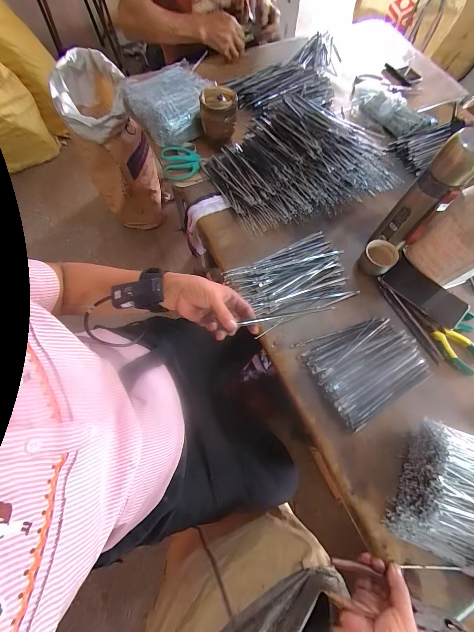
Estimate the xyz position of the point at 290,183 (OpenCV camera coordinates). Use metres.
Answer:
(0.111, -0.276, 0.541)

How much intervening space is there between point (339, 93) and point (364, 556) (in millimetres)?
1083

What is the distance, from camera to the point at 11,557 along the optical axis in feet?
0.586

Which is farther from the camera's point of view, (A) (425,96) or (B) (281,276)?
(A) (425,96)

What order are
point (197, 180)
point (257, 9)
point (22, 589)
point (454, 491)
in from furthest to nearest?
point (257, 9) → point (197, 180) → point (454, 491) → point (22, 589)

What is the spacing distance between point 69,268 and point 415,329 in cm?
62.0

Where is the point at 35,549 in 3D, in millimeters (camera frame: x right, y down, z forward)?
(-147, 171, 190)

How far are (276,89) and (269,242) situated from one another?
460 mm

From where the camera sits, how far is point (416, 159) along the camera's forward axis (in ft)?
2.108

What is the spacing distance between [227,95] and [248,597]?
972mm

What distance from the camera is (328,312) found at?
0.506 metres

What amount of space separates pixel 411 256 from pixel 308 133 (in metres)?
0.328

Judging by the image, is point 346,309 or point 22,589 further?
point 346,309

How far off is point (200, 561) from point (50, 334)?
0.602 m

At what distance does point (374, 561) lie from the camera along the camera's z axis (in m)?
0.334

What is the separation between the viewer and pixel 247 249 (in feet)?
1.849

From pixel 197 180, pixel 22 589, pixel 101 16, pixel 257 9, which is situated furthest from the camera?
pixel 101 16

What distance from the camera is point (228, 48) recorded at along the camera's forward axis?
0.721 metres

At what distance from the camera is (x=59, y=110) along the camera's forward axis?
0.819 metres

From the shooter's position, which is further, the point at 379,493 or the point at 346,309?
the point at 346,309

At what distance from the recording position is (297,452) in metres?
0.822

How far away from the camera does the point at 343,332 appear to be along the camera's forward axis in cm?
49.2

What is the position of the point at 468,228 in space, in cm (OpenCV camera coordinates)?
(38.0, -14.3, 42.8)
